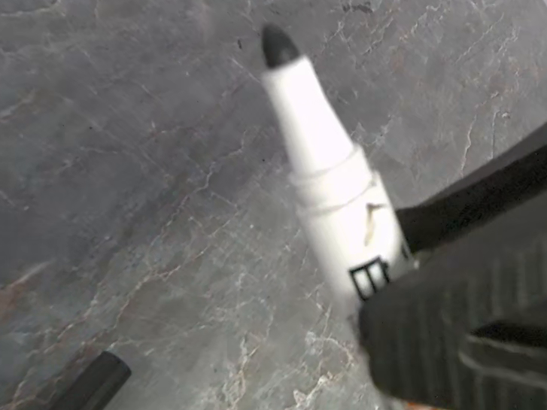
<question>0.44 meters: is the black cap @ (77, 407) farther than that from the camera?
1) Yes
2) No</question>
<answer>2</answer>
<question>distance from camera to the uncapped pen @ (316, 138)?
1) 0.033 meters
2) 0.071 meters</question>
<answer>2</answer>
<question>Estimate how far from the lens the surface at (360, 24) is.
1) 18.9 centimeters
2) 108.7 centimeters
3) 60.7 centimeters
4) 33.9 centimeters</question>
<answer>4</answer>
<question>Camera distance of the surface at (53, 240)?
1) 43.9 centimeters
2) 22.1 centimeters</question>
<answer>2</answer>
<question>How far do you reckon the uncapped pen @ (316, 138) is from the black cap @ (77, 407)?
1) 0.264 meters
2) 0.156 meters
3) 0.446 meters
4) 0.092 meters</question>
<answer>2</answer>
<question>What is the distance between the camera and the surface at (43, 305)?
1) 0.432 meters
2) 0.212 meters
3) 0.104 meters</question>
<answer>2</answer>
